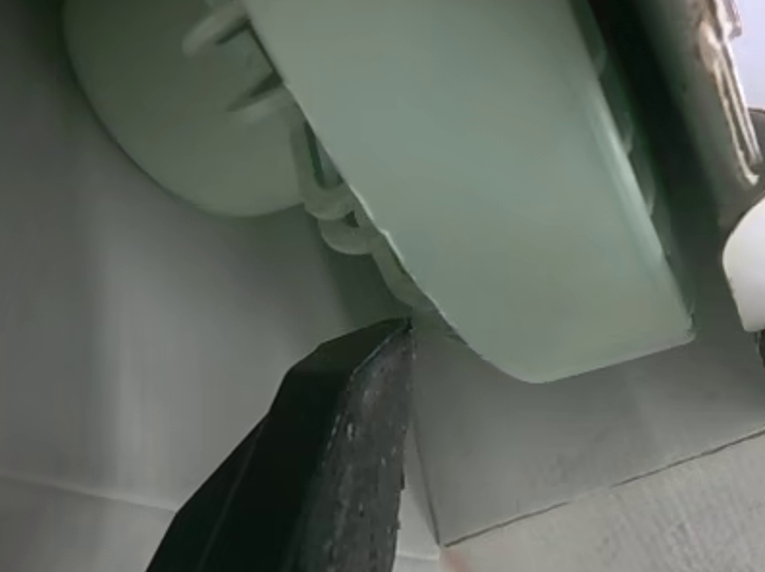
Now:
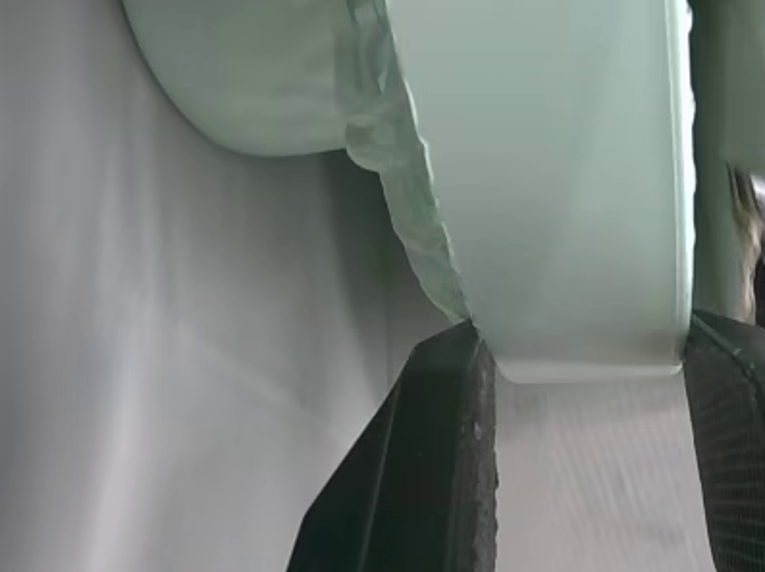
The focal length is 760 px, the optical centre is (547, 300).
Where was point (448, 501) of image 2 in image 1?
on the gripper
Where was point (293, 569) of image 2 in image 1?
on the gripper
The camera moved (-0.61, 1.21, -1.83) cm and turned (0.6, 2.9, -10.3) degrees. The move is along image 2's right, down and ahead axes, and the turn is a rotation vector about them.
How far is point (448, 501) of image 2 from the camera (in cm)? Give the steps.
Same point in image 1: it moves with the camera, so can't triangulate
Estimated depth ≈ 6.5 cm
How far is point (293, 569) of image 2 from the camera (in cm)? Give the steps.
Same point in image 1: it moves with the camera, so can't triangulate
Estimated depth ≈ 6.2 cm
